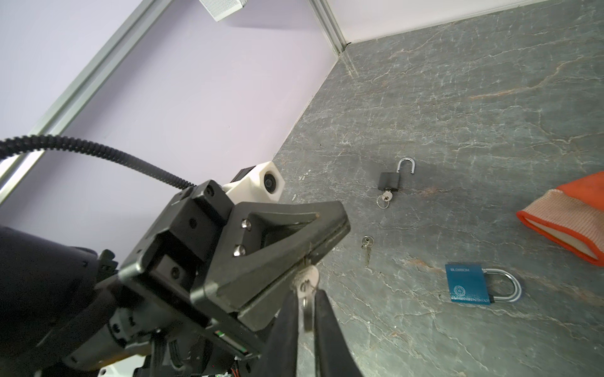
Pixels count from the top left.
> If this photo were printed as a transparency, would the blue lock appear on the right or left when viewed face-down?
Left.
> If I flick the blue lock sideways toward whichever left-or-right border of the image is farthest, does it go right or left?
Left.
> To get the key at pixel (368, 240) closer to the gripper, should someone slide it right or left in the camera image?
Left.
